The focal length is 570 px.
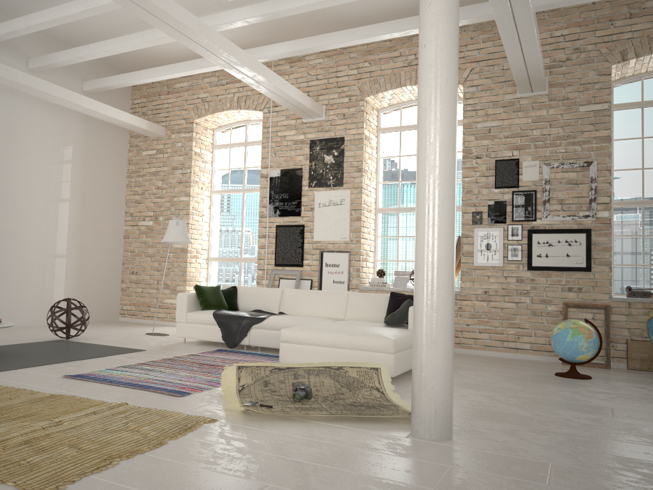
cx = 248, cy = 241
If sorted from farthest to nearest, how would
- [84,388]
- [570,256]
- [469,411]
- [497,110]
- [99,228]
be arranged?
1. [99,228]
2. [497,110]
3. [570,256]
4. [84,388]
5. [469,411]

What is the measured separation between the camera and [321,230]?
889 centimetres

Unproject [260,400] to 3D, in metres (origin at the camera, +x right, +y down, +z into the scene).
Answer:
(0.09, 1.17, 4.20)

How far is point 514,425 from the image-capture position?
12.4 feet

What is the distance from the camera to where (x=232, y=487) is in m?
2.45

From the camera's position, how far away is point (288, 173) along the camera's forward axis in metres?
9.25

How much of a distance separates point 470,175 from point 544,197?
0.97 metres

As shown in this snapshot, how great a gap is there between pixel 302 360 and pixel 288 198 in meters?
4.19

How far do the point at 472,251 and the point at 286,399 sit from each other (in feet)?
15.0

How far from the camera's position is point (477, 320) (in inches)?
302

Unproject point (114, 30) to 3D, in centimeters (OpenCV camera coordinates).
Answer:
(-214, -339, 910)

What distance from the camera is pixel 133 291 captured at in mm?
10774

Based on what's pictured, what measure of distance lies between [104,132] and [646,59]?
8374mm

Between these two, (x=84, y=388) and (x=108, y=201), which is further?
(x=108, y=201)

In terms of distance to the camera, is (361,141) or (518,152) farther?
(361,141)

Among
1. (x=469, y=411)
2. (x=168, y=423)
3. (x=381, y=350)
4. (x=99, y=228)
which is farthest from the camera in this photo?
(x=99, y=228)

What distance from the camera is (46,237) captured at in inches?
371

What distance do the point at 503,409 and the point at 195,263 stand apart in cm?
685

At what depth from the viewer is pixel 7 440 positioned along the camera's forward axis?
2.97 metres

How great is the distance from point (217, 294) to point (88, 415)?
14.1ft

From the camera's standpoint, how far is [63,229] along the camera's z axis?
9.72 metres

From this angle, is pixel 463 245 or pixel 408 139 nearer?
pixel 463 245

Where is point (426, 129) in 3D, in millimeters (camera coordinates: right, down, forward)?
(1082, -681, 3453)
